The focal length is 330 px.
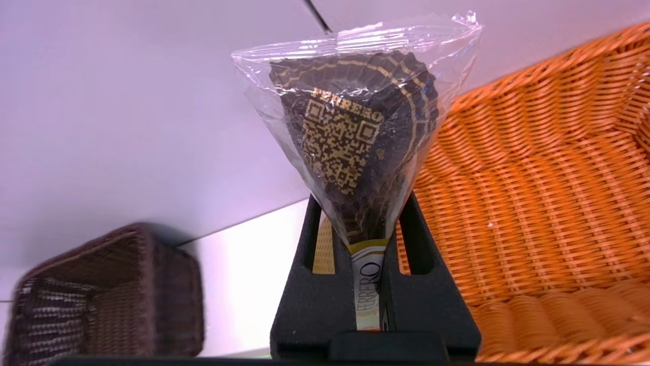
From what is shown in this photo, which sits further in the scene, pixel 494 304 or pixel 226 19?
pixel 494 304

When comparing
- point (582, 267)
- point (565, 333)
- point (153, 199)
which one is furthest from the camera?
point (153, 199)

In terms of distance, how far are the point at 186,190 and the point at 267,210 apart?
0.383ft

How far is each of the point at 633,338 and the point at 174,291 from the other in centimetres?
41.6

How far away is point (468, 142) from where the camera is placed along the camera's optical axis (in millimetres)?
296

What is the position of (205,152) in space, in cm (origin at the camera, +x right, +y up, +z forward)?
(-10.8, 2.9, 29.1)

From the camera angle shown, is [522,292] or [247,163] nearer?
[522,292]

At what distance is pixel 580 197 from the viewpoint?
27.4cm

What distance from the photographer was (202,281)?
0.456 metres

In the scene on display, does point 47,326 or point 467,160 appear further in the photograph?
point 47,326

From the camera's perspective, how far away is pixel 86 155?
26.6cm

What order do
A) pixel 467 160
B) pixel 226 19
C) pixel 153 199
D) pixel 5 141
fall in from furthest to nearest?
pixel 153 199 → pixel 467 160 → pixel 5 141 → pixel 226 19

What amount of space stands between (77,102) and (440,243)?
31.0 cm

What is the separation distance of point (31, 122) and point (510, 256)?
380 millimetres

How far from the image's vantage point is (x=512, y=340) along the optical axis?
0.220 m

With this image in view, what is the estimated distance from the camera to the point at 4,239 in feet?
1.283

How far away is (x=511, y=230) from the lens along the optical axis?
29.1 centimetres

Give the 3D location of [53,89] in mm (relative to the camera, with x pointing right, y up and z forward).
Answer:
(-168, 58, 200)

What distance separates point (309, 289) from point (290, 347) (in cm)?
1.4

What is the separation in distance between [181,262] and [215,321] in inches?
3.48

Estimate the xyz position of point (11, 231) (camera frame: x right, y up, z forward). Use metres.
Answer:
(-0.361, -0.053, 0.373)

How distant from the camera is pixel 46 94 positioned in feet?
0.664

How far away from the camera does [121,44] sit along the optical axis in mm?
180
